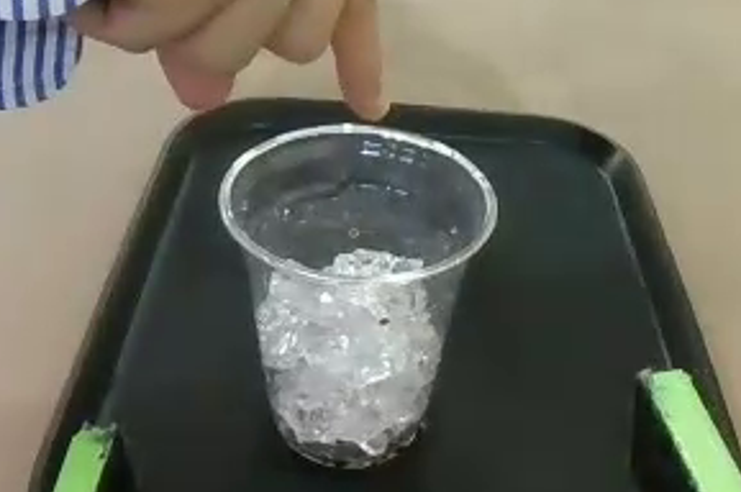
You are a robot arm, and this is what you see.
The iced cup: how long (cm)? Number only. 11.8
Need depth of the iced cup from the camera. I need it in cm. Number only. 35.4
